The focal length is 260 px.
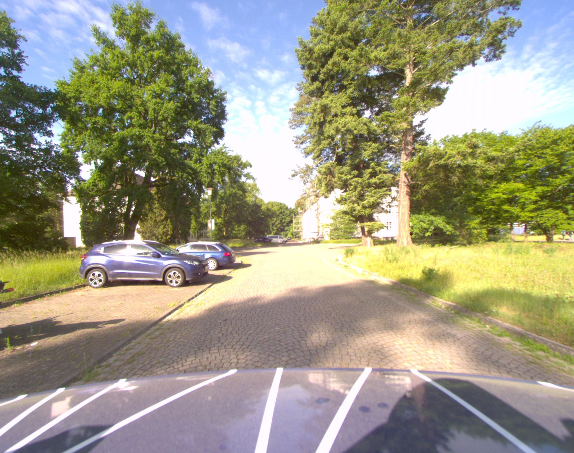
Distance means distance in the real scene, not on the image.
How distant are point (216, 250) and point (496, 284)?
11.3 meters

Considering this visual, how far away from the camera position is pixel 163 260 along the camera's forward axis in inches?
340

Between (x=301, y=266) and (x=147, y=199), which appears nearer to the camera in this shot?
(x=301, y=266)

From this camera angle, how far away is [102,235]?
26.1 m

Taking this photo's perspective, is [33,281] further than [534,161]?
No

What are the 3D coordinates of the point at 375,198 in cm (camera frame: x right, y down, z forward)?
(632, -198, 1893)

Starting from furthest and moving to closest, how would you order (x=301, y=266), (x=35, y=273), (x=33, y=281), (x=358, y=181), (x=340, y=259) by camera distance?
(x=358, y=181), (x=340, y=259), (x=301, y=266), (x=35, y=273), (x=33, y=281)

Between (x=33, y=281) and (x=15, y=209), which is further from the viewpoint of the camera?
(x=15, y=209)

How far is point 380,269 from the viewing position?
11.0 meters

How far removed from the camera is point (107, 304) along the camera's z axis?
6994 millimetres

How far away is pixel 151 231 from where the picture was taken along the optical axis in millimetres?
45236

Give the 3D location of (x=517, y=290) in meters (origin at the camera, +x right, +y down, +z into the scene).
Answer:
(5.51, 1.54, 6.35)

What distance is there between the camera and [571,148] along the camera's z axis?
21477 millimetres

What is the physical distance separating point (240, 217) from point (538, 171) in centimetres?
5096

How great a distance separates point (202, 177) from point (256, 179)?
3905cm

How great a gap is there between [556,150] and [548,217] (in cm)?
879

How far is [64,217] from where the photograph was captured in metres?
54.7

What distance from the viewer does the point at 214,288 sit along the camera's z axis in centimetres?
913

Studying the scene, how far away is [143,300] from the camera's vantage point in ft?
23.9

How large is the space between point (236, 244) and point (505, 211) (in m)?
35.5

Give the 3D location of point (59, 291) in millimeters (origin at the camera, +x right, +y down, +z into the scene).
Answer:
(-7277, 2082, 8105)

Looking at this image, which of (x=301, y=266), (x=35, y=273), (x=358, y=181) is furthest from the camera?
(x=358, y=181)

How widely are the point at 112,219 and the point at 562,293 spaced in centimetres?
2924
